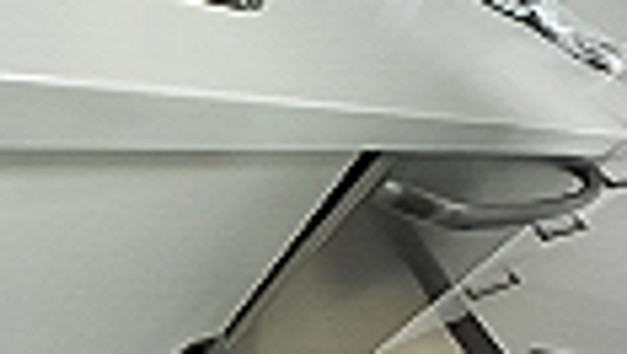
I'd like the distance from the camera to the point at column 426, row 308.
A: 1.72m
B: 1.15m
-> B
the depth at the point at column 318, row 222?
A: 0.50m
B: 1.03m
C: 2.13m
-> A
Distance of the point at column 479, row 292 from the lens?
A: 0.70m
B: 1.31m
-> B
